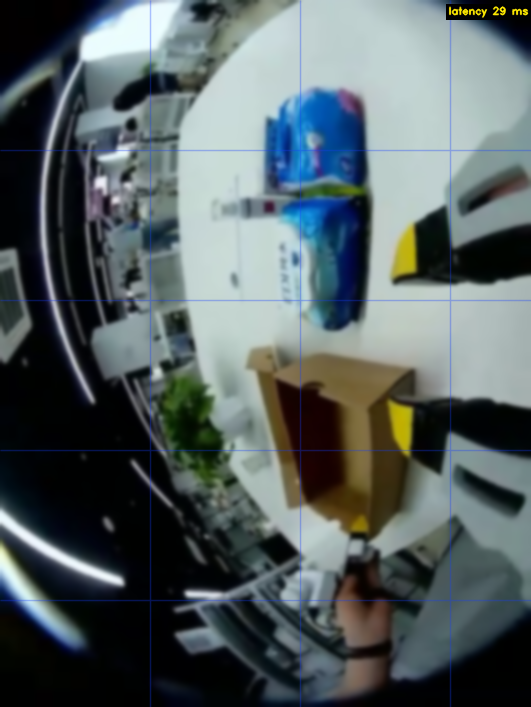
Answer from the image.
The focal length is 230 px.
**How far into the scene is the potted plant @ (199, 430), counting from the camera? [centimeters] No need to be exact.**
approximately 62 cm

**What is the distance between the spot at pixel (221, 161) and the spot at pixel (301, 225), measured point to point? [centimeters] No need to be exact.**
approximately 41 cm

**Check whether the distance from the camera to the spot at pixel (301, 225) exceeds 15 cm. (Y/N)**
Y

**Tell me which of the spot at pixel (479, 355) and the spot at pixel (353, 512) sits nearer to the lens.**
the spot at pixel (479, 355)

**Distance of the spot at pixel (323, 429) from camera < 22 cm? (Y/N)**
N

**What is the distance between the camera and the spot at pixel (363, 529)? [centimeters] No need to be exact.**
approximately 26 cm

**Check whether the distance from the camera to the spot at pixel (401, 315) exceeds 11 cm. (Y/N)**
Y

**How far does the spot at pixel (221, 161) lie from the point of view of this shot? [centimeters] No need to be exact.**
approximately 42 cm

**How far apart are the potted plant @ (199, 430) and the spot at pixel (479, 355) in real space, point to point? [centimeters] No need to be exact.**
approximately 67 cm

